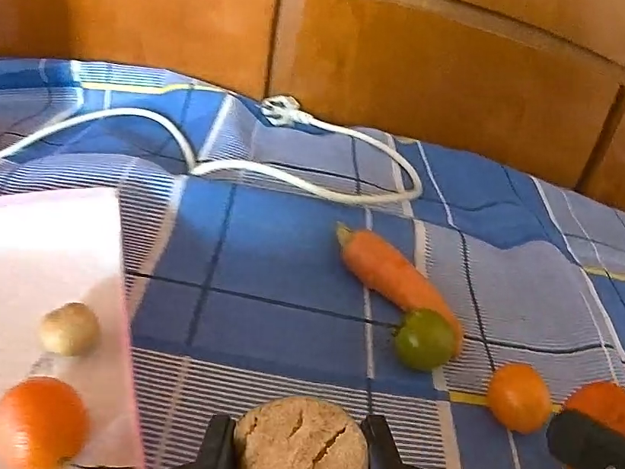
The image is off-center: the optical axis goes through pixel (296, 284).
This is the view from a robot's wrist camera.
[request] What are the coordinates, in millimeters, of the carrot in a camera-centered frame with axes x right, y down, z forward?
[reply] (62, -15, 274)
[request] Report the vector from the camera to the small potato as three numbers in millimeters, with axes x right, y down, z forward.
[reply] (-104, 11, 198)
